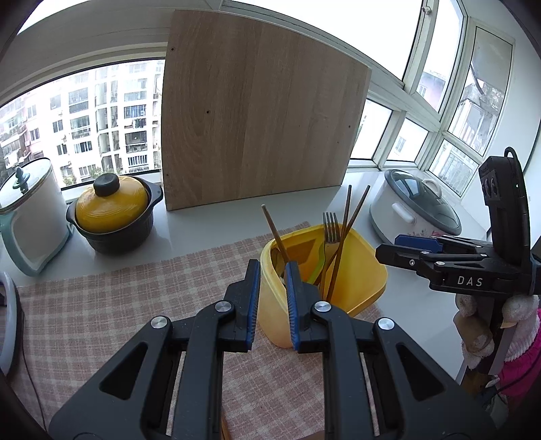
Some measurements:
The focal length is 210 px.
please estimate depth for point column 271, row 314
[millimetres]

~225 mm

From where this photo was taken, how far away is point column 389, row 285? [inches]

~15 in

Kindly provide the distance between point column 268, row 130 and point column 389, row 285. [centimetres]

~44 cm

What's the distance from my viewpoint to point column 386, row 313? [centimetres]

~33 cm

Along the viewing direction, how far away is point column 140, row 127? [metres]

~0.39 m

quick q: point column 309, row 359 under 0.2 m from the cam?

no

